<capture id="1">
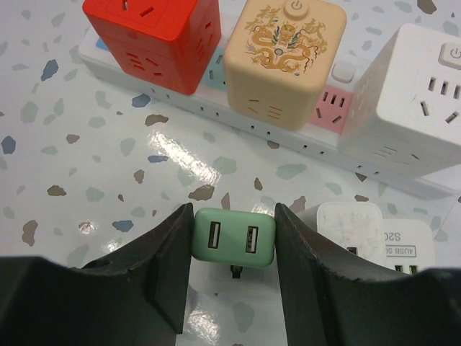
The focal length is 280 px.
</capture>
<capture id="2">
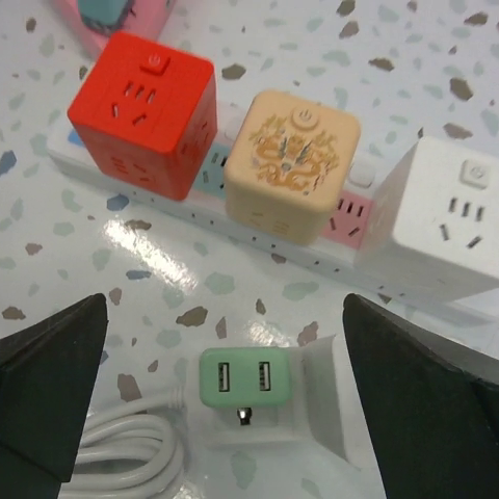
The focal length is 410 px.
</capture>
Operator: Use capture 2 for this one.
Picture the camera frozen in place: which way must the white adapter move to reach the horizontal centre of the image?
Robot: left
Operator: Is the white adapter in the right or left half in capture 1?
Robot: right
